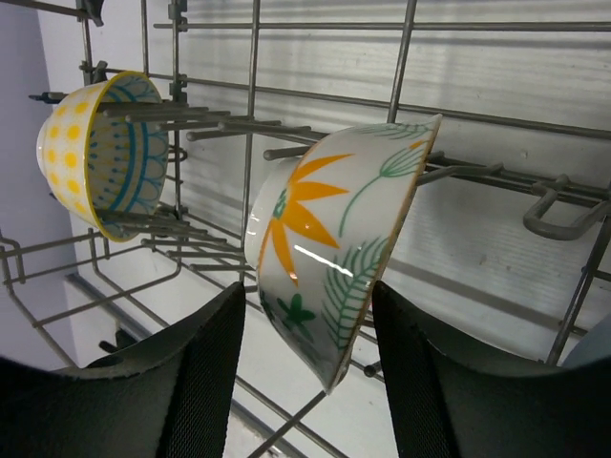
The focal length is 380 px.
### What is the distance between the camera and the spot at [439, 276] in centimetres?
24.3 cm.

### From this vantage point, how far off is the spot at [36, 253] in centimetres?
64.8 cm.

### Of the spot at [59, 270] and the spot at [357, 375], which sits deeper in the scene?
The spot at [59, 270].

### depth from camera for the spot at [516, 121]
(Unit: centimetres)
19.0 cm.

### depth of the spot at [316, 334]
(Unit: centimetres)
11.9 cm.

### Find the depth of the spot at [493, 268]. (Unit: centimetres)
22.0 cm.

